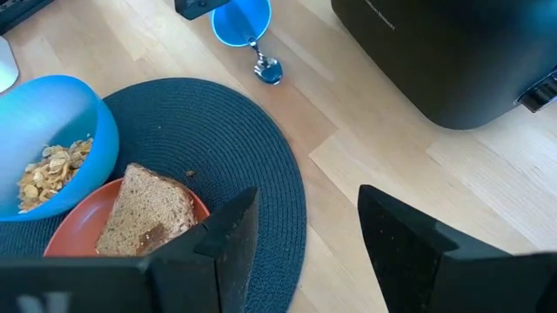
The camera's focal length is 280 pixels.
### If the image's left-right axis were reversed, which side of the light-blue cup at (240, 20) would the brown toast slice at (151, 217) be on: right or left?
right

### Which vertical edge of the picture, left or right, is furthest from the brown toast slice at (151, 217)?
right

